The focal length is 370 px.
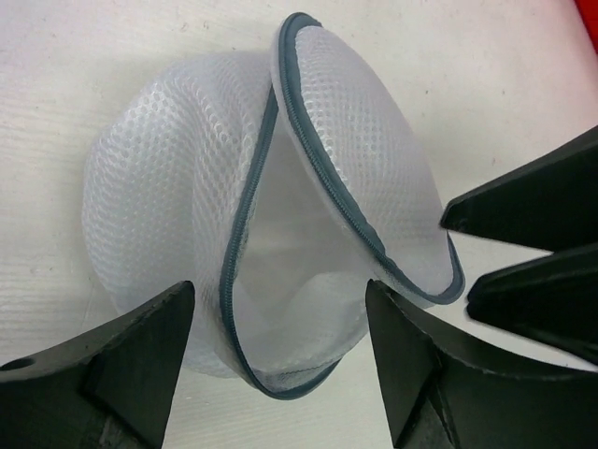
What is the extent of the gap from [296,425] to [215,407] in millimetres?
61

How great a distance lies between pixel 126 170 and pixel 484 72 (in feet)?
1.012

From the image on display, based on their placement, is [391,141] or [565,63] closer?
[391,141]

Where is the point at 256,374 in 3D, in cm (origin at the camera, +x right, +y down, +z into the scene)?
(-2.0, 6.0, 14.9)

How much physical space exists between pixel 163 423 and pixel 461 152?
29.0cm

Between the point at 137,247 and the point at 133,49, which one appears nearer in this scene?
the point at 137,247

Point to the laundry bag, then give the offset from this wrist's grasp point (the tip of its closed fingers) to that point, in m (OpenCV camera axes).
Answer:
[169,187], offset (-0.047, -0.041, 0.000)

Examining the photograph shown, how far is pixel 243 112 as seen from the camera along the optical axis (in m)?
0.133

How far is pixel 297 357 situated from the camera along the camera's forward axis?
0.162 meters

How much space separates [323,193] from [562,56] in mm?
407

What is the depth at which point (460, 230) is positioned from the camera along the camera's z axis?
0.468 feet

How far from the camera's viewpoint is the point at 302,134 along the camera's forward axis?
0.121 metres

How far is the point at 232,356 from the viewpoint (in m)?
0.134

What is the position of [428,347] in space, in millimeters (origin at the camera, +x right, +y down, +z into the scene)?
(29, 28, 84)

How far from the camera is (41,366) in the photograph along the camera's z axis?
0.070 m

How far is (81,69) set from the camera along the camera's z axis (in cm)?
17.2

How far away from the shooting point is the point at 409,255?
0.486 feet

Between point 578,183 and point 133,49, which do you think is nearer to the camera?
point 578,183
